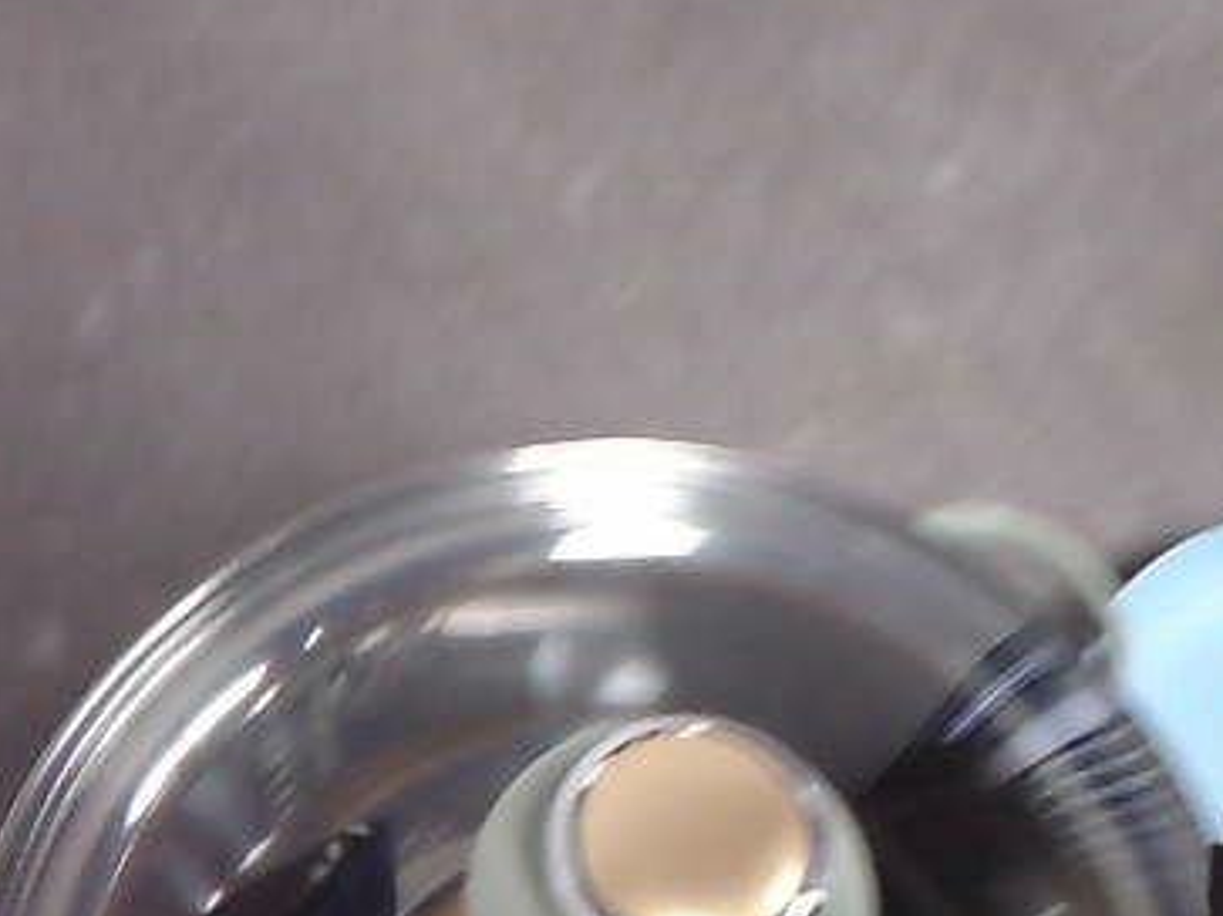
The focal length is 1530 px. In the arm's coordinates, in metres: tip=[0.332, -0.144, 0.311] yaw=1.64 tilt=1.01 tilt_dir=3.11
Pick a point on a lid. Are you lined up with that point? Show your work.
Lid: at (584, 857)
Going straight down, the gripper lands: below the picture
Error right in the picture ≈ -0.019 m
Error up in the picture ≈ 0.050 m
Picture right, in the arm's axes = (cos(yaw), sin(yaw)) = (cos(1.64), sin(1.64)) = (-0.069, 0.998)
Picture up, in the arm's axes = (-sin(yaw), cos(yaw)) = (-0.998, -0.069)
Move = error right * picture right + error up * picture up = -0.019 * (-0.069, 0.998) + 0.050 * (-0.998, -0.069) = (-0.049, -0.022) m
Goal = tip + move = (0.332, -0.144) + (-0.049, -0.022) = (0.283, -0.166) m
Length of the move = sqrt((-0.049)^2 + (-0.022)^2) = 0.054 m
Lined up (within 0.02 m)? 0.054 >= 0.02, so no
